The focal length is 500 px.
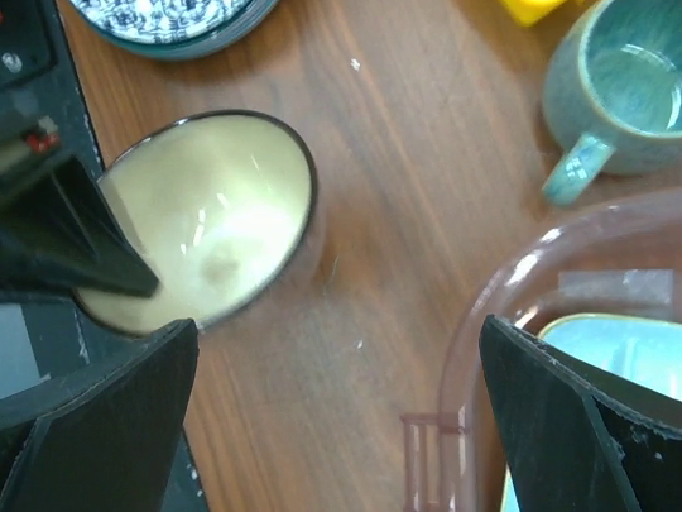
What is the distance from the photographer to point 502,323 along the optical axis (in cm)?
13.3

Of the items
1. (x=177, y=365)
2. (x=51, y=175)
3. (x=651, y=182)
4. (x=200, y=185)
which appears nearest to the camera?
(x=177, y=365)

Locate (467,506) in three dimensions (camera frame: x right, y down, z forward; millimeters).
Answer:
(53, 105, 204)

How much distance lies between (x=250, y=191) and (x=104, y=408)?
0.656ft

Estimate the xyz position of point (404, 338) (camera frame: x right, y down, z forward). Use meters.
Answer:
(0.047, 0.061, 0.368)

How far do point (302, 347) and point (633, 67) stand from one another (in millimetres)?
303

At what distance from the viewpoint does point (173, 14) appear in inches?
14.75

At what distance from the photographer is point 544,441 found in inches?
3.96

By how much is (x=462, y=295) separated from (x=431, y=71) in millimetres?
167

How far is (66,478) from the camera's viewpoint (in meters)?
0.078

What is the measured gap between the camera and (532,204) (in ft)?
1.157

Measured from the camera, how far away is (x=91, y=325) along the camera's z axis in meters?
0.416

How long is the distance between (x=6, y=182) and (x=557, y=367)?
20.3 cm

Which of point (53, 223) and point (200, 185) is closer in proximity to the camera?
point (53, 223)

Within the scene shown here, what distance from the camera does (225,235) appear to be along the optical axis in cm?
28.5

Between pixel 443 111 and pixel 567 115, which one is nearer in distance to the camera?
pixel 567 115

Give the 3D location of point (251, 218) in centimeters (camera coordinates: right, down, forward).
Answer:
(-5.0, -2.1, 28.0)

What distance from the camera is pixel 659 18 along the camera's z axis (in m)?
0.292

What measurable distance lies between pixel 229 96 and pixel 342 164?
11.1 cm

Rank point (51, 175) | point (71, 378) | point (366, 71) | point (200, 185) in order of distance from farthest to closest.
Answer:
1. point (366, 71)
2. point (200, 185)
3. point (51, 175)
4. point (71, 378)

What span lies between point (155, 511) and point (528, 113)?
33.9 cm

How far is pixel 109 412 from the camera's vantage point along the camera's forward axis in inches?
3.63

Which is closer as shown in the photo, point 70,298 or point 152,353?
point 152,353
